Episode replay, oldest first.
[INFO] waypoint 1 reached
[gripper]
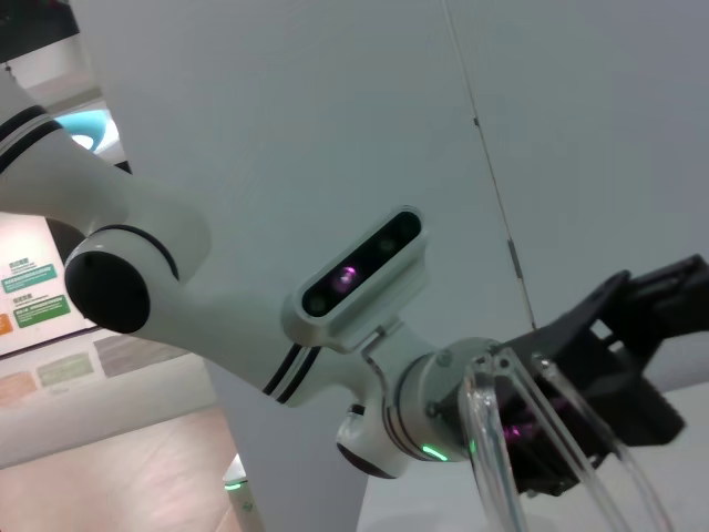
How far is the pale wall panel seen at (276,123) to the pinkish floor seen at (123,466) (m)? 2.853
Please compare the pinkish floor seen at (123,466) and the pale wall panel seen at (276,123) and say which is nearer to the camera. pale wall panel
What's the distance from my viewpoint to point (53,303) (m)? 4.993
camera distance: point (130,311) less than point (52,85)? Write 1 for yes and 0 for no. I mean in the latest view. 1
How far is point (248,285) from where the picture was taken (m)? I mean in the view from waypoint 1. 0.745
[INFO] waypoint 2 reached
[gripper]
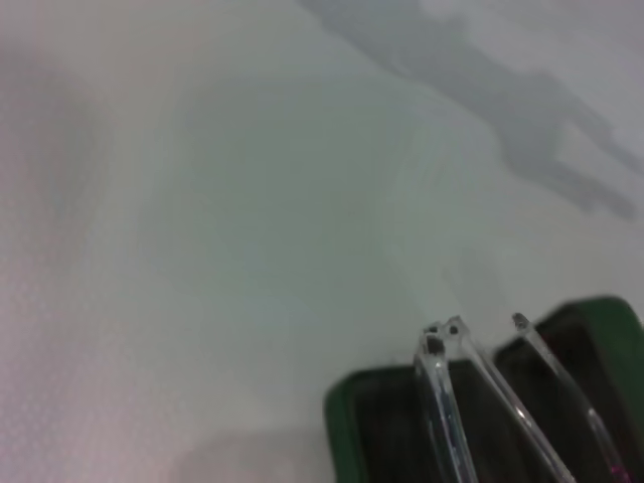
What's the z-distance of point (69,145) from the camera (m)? 0.195
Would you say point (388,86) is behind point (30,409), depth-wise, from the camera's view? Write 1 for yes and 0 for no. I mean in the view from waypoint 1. 0
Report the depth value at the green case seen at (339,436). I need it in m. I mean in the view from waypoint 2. 0.180
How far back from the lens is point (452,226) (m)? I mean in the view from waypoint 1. 0.712
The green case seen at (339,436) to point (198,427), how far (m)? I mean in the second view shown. 0.041
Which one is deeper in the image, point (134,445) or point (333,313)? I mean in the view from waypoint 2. point (333,313)
